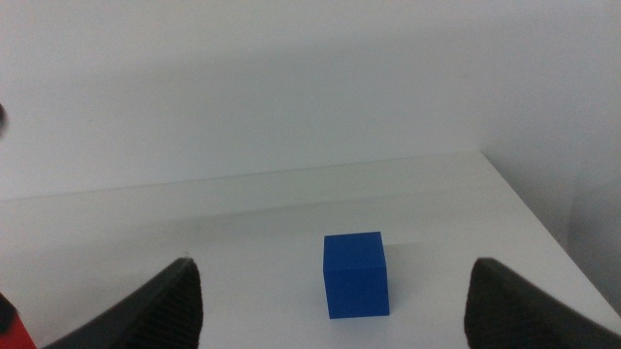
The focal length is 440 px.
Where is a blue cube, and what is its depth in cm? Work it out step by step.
Position in the image: (356, 275)
Opposite edges: (352, 234), (358, 316)
Apparent size = √((358 − 352)² + (316 − 234)²) = 82 px
True size ≈ 6.7 cm
Distance = focal length × true size ÷ apparent size = 440 × 6.7 ÷ 82 = 36.0 cm
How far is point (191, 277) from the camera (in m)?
0.108
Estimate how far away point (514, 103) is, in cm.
62.4
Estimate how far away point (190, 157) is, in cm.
67.1
